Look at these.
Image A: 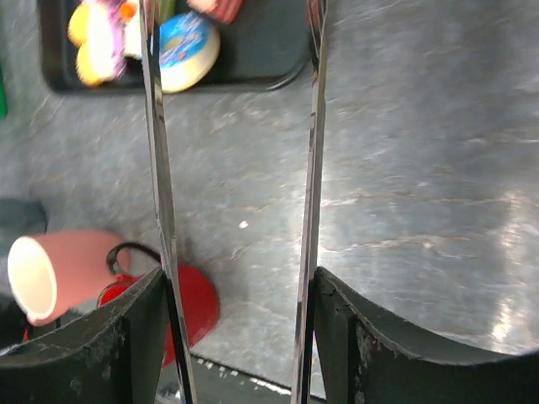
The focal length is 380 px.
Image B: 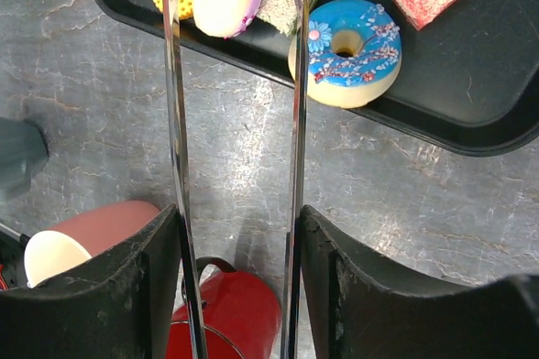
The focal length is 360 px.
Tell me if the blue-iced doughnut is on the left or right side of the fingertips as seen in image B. Right
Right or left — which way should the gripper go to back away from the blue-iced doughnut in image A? Right
